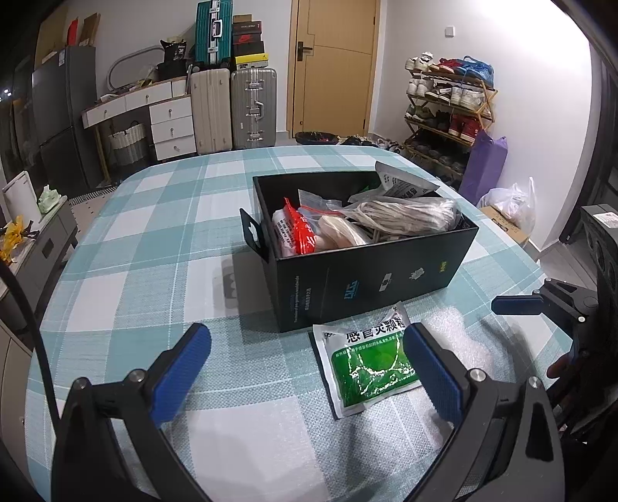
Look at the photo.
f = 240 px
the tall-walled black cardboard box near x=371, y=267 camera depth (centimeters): 15.0
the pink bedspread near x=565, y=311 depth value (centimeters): Not in the image.
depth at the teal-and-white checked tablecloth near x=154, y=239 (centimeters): 24.6
